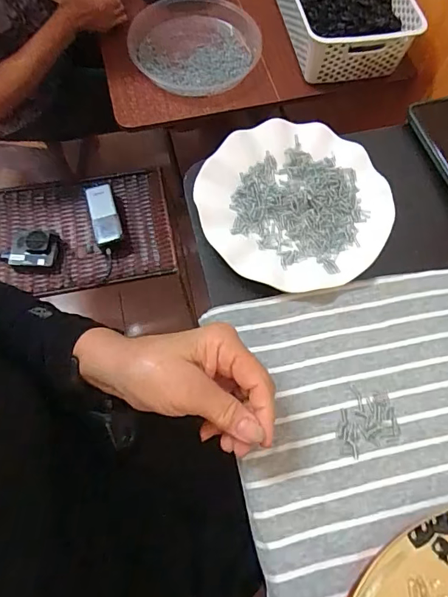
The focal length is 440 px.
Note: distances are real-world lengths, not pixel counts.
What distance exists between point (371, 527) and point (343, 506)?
0.025m

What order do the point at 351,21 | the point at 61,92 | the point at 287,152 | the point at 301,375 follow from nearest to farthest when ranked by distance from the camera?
1. the point at 301,375
2. the point at 287,152
3. the point at 351,21
4. the point at 61,92

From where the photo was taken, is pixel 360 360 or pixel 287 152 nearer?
pixel 360 360

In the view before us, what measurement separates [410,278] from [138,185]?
665 millimetres

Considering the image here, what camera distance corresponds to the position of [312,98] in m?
0.761

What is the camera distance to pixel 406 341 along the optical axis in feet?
1.293

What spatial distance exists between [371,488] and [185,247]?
962 millimetres

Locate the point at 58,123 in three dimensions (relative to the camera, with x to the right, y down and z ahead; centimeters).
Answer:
(-35.1, -37.6, 90.7)

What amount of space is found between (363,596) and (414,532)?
0.187 feet

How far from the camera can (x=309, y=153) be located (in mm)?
439

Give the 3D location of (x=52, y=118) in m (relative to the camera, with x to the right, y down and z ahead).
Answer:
(-0.359, -0.383, 0.897)

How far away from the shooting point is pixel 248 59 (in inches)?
29.57

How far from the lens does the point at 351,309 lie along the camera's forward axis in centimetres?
39.7

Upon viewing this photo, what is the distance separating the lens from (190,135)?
120.4 centimetres

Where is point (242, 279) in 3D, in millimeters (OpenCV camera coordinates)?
(18, -20, 406)

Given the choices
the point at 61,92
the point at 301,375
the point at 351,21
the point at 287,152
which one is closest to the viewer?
the point at 301,375

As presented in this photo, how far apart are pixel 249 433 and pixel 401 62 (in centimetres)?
76.7

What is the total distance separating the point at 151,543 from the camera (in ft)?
1.492

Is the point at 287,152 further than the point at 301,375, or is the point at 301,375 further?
the point at 287,152

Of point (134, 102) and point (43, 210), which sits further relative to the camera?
point (43, 210)

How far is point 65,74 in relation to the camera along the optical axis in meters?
0.815

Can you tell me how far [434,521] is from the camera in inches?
13.87

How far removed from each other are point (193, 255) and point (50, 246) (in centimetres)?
47.6
